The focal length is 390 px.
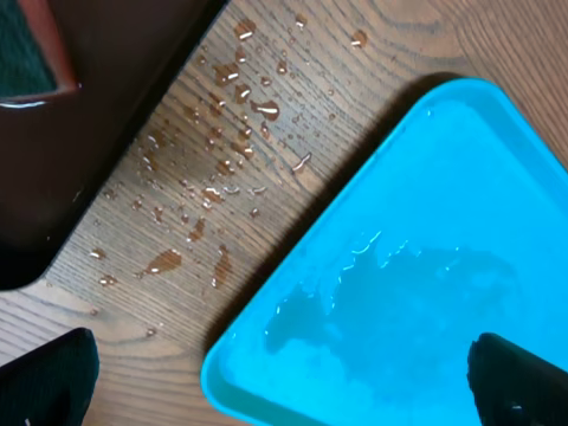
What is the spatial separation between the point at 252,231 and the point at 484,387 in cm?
18.6

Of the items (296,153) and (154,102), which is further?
(296,153)

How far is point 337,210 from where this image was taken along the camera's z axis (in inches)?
10.47

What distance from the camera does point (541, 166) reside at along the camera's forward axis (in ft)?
0.940

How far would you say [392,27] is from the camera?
0.232 meters

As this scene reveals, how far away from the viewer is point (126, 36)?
0.198 m

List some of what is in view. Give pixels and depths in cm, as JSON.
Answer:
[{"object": "tray", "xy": [283, 385], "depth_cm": 31.5}]

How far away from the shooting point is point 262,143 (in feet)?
0.785

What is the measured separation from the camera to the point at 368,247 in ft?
0.933

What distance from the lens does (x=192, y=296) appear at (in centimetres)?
26.7

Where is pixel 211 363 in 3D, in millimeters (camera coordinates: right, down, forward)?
(-53, 110, 280)

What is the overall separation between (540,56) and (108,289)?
333 mm

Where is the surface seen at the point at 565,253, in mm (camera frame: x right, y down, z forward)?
(251, 37, 340)

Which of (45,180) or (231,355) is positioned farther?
(231,355)

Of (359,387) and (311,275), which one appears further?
(359,387)

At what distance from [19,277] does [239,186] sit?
0.429ft

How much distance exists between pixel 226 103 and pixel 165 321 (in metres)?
0.155

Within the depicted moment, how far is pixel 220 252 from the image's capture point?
260 millimetres
